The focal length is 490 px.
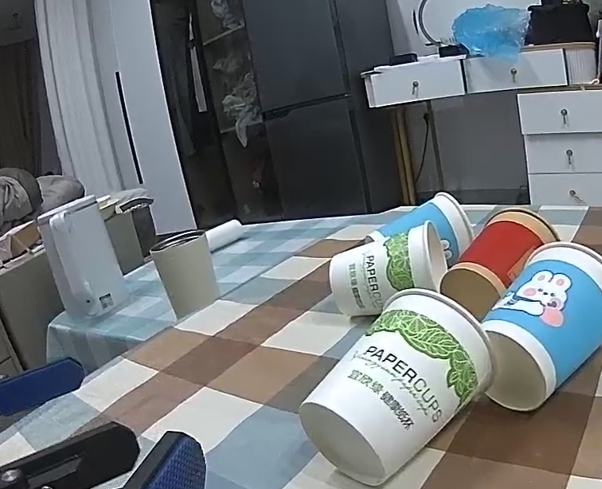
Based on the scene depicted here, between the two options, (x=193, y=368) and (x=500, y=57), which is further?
(x=500, y=57)

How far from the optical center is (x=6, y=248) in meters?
1.12

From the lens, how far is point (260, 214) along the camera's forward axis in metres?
3.33

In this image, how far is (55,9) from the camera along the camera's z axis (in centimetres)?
330.2

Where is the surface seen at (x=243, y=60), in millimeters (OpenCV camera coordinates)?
(-412, -1192, 3013)

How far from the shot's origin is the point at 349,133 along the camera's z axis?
254.9cm

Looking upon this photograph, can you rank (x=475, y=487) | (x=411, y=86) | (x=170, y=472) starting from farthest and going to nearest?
1. (x=411, y=86)
2. (x=475, y=487)
3. (x=170, y=472)

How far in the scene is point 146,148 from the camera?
12.406ft

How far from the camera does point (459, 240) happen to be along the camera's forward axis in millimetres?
420

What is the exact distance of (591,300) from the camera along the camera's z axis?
0.759ft

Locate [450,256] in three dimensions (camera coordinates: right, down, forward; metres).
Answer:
(0.133, 0.010, 0.421)

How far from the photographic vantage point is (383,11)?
259.8 cm

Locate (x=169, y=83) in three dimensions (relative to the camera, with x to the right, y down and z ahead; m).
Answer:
(-1.039, -1.228, 3.507)

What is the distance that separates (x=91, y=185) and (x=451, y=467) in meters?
3.88

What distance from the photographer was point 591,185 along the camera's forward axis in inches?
62.57

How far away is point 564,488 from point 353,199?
2533 mm

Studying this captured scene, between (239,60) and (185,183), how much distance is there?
3.356ft

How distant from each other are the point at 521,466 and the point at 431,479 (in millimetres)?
44

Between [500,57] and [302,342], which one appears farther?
[500,57]

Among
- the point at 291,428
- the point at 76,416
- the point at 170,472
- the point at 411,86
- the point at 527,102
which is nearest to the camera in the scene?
the point at 170,472

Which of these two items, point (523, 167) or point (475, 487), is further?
point (523, 167)

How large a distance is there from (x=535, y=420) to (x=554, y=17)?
1872mm

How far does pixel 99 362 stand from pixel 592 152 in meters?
1.69
